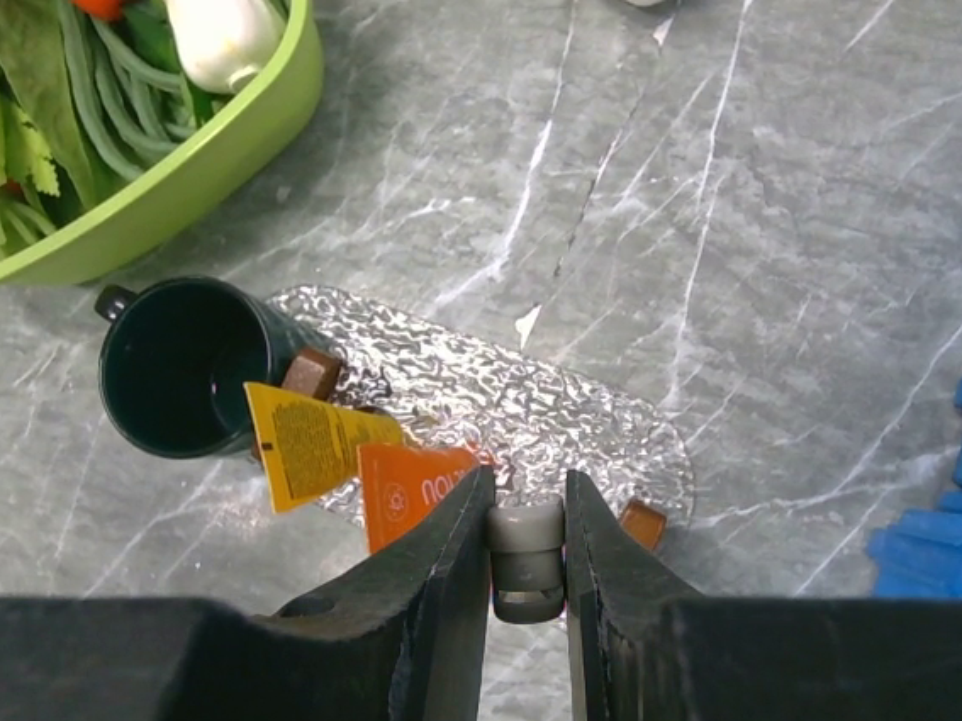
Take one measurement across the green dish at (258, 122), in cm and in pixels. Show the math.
Actual size ~ 20.8 cm
Edge pixels: (51, 284), (319, 47)
Size in pixels = sqrt((319 - 51)**2 + (284 - 47)**2) = 358 px
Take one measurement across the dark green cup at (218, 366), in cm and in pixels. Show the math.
Actual size ~ 9.4 cm
Edge pixels: (98, 372), (288, 363)
Size in pixels = sqrt((288 - 98)**2 + (372 - 363)**2) = 190 px
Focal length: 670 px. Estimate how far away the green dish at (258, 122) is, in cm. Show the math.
Distance from the camera = focal length * actual size / size in pixels = 670 * 20.8 / 358 = 38.9 cm
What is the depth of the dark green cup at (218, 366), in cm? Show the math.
Distance from the camera = focal length * actual size / size in pixels = 670 * 9.4 / 190 = 33.1 cm
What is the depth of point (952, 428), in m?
0.36
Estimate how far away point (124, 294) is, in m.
0.34
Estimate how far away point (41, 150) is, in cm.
37.9
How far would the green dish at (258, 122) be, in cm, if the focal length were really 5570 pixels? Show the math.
Distance from the camera = focal length * actual size / size in pixels = 5570 * 20.8 / 358 = 323.6 cm
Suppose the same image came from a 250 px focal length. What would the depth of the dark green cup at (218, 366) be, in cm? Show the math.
Distance from the camera = focal length * actual size / size in pixels = 250 * 9.4 / 190 = 12.4 cm
